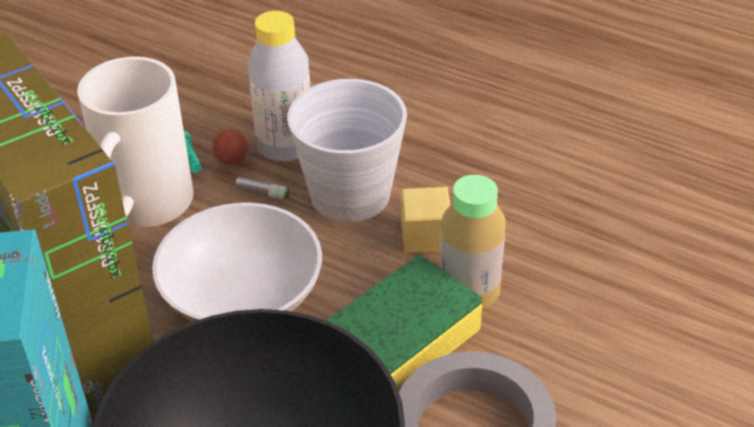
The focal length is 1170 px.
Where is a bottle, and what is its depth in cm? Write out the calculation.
Position in the image: (276, 83)
Endpoints: (250, 89), (308, 83)
Apparent span = √((308 − 250)² + (89 − 83)²) = 58 px
Actual span ≈ 4.7 cm
Depth = focal length × actual span ÷ apparent span = 1170 × 4.7 ÷ 58 = 94.8 cm
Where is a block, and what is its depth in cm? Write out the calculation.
Position in the image: (422, 218)
Endpoints: (424, 188), (427, 251)
Apparent span = √((427 − 424)² + (251 − 188)²) = 63 px
Actual span ≈ 4.8 cm
Depth = focal length × actual span ÷ apparent span = 1170 × 4.8 ÷ 63 = 89.1 cm
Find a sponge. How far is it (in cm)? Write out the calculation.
Position in the image: (413, 317)
Endpoints: (382, 280), (439, 357)
Apparent span = √((439 − 382)² + (357 − 280)²) = 96 px
Actual span ≈ 6.8 cm
Depth = focal length × actual span ÷ apparent span = 1170 × 6.8 ÷ 96 = 82.9 cm
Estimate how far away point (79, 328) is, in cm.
71.9
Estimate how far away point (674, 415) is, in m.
0.780
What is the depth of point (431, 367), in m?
0.782
